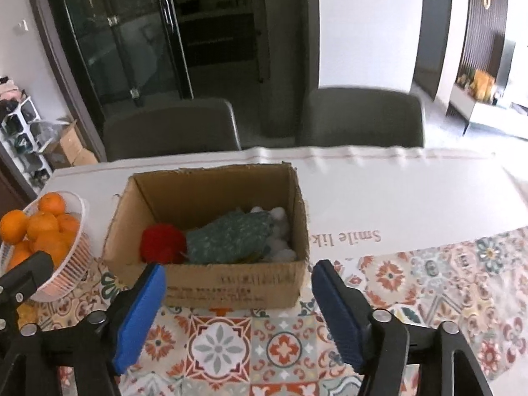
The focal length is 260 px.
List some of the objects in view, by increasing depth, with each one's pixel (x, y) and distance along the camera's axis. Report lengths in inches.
1. green fabric bundle: [237, 236]; 13.1 in
2. red yarn ball: [161, 243]; 14.2 in
3. orange fruit: [41, 221]; 14.7 in
4. orange fruit: [69, 237]; 15.3 in
5. brown cardboard box: [186, 199]; 15.4 in
6. orange fruit: [68, 223]; 17.5 in
7. orange fruit: [53, 203]; 17.7 in
8. dark gray chair: [337, 116]; 23.4 in
9. dark gray chair: [198, 125]; 23.7 in
10. brown cardboard box: [69, 151]; 58.2 in

